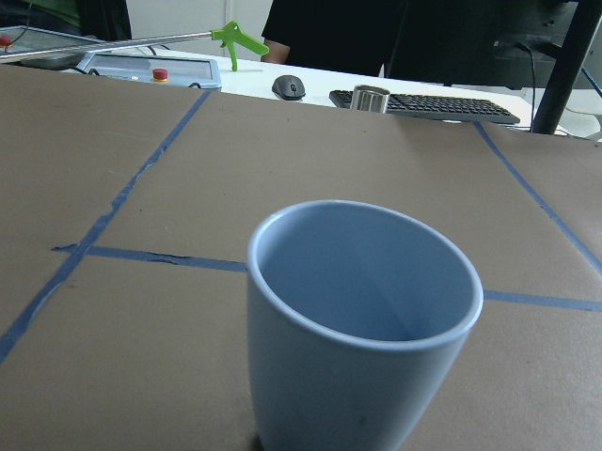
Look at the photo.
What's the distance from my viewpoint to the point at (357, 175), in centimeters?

roughly 46 centimeters

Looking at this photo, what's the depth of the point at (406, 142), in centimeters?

roughly 56 centimeters

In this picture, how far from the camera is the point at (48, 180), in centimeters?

roughly 37 centimeters

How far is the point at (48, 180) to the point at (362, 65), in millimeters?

roughly 1255 millimeters

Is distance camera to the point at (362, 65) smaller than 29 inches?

no

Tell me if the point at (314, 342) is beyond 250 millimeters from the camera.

no

